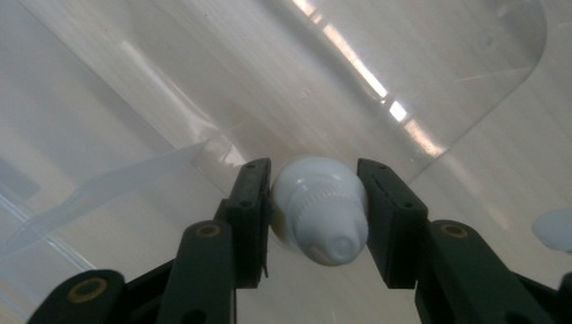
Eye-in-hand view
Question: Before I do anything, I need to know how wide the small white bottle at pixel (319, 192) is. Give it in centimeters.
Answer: 2.6 centimeters or so.

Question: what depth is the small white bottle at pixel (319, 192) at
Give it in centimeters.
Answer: Roughly 8.0 centimeters.

